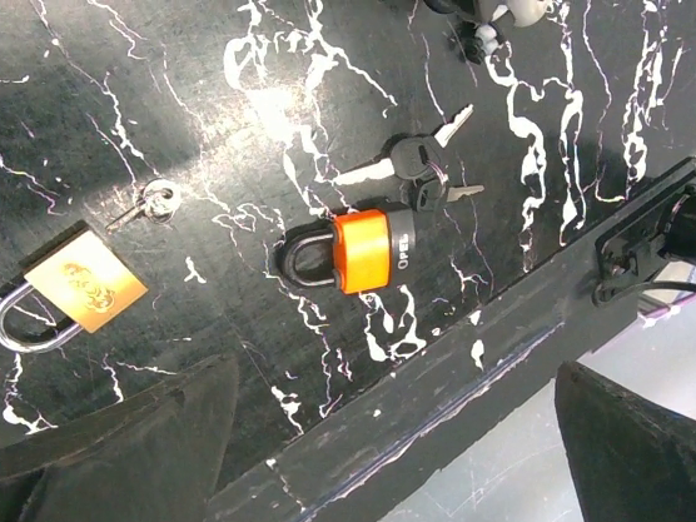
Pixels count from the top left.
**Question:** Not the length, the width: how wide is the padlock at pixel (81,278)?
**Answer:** I'd put it at 1.3in.

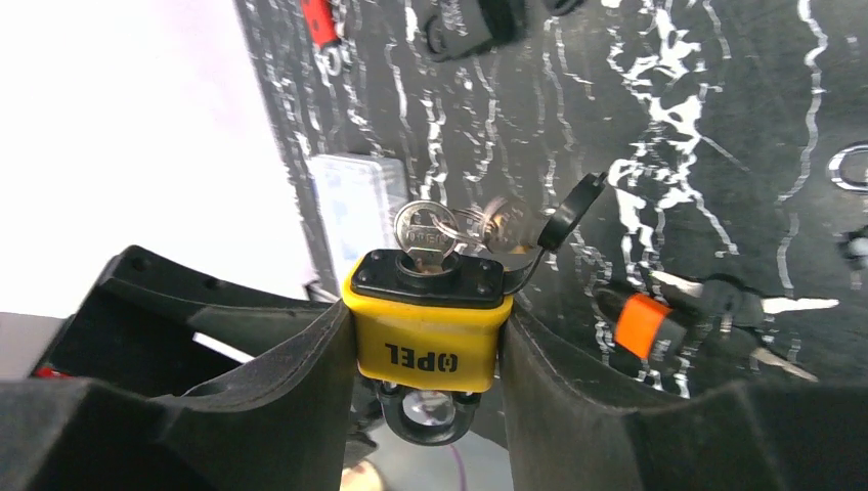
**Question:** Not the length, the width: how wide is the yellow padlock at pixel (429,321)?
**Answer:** I'd put it at 1.6in.

